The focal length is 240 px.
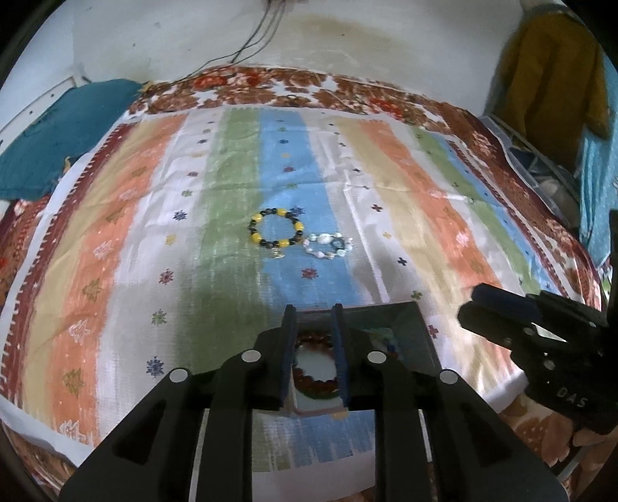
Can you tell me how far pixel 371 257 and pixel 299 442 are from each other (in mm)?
260

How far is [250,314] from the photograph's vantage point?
25.6 centimetres

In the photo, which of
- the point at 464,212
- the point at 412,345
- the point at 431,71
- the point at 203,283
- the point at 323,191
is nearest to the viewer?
the point at 412,345

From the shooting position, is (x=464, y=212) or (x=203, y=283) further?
(x=464, y=212)

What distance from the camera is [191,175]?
388 mm

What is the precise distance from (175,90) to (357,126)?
2.229ft

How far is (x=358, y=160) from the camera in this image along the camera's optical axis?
1.639 feet

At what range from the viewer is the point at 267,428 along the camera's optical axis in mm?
180

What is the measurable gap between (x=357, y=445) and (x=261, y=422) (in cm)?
9.7

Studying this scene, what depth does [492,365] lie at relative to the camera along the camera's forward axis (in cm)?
24.9

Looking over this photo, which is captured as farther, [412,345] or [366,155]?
[366,155]

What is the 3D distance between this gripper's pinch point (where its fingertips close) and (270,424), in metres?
0.145

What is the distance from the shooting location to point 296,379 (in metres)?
0.220

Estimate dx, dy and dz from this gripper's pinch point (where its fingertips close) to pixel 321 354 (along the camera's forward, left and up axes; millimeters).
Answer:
(112, -10, -73)

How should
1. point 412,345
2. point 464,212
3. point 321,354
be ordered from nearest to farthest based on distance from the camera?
point 412,345 → point 321,354 → point 464,212

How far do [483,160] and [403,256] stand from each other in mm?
853

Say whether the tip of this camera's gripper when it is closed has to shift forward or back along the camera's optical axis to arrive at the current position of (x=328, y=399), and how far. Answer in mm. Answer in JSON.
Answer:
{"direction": "forward", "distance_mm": 82}

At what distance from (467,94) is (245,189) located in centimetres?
129.2

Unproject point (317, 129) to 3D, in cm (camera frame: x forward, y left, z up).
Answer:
(56.4, -1.2, 33.0)

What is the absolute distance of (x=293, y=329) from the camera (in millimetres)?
101

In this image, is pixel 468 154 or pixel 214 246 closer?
pixel 214 246

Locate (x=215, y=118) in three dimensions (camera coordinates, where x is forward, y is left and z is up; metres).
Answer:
(0.533, 0.268, 0.373)

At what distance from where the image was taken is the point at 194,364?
0.204m

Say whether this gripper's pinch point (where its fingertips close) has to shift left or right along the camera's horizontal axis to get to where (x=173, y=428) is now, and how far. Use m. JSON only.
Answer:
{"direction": "left", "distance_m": 0.037}

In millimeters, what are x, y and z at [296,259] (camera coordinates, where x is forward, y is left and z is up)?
(318, 23, -6)

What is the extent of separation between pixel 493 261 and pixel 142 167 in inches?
30.02

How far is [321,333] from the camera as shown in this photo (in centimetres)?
24.3
